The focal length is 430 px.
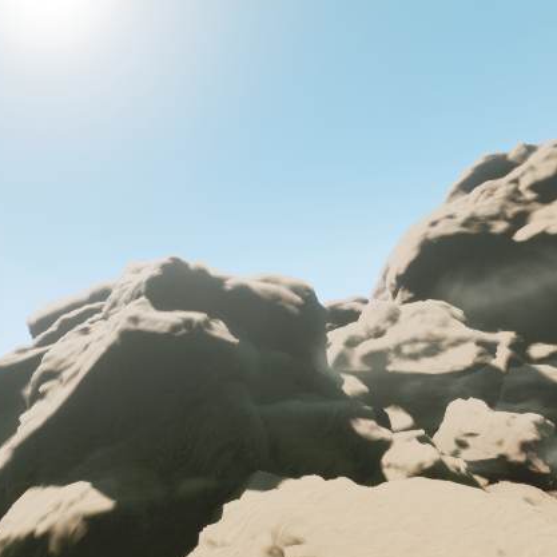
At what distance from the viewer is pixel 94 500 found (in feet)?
108

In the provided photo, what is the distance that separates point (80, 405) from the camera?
43.6 metres

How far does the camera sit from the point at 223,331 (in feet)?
175

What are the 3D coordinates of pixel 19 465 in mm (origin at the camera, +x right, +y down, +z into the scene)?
(-22918, 16898, 39005)

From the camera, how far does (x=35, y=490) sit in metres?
35.8

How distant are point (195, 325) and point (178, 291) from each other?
12.8 meters

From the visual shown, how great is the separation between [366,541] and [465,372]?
5899cm

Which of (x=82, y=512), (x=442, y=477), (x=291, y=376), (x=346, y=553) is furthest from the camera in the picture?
(x=291, y=376)

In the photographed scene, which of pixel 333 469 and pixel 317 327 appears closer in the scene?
pixel 333 469

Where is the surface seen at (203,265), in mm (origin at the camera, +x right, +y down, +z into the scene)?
(-11882, -1702, 70119)

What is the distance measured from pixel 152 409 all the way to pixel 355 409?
78.6 feet

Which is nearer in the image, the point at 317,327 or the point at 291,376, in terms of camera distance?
the point at 291,376

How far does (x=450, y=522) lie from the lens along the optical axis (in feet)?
88.8

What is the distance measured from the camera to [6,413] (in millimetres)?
50107

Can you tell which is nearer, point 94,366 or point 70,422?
point 70,422

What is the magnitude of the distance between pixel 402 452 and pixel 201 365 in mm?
23443

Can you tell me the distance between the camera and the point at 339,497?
106 ft

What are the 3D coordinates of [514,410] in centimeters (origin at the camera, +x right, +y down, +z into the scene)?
(4358, 2476, 7535)

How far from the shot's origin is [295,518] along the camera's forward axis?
1023 inches

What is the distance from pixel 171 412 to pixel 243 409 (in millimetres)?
7459

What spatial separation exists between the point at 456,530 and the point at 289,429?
2359 cm

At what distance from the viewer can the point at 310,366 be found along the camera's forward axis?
210ft

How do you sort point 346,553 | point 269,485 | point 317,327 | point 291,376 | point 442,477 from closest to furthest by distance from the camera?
point 346,553, point 269,485, point 442,477, point 291,376, point 317,327
